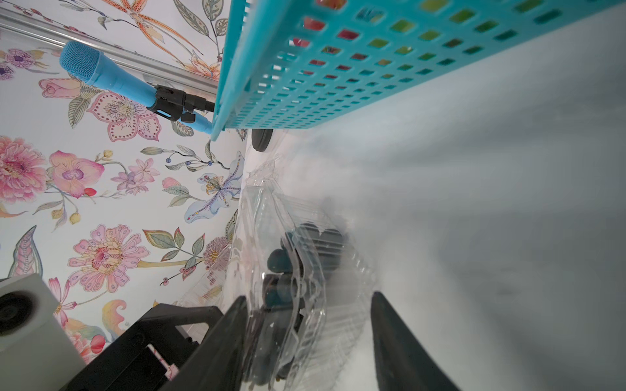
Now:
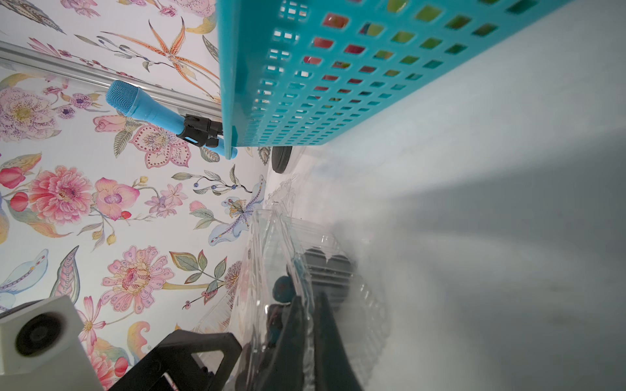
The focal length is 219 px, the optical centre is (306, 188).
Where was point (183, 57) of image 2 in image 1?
[148, 16]
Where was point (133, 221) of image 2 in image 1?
[99, 199]
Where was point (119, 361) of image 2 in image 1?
[95, 339]
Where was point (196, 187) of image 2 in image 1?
[168, 162]
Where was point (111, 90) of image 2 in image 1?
[65, 53]
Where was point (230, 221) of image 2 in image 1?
[206, 198]
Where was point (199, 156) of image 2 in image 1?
[170, 129]
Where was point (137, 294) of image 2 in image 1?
[109, 273]
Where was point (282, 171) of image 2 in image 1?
[263, 149]
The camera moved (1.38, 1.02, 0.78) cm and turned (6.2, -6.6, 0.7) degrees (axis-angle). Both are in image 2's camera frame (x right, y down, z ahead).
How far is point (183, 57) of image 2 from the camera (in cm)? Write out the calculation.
Match in image 1: (148, 16)
Lens distortion: small, but non-square pixels can throw off triangulation
Estimated depth ≈ 49.1 cm
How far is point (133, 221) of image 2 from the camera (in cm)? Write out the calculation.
Match in image 1: (99, 199)
Lens distortion: small
Corrected for the turn = (99, 199) rotated by (-6.2, 6.6, -0.7) degrees = (141, 223)
Shift in x = 141 − 133 = 8 px, too small to triangulate
Estimated depth ≈ 56.6 cm
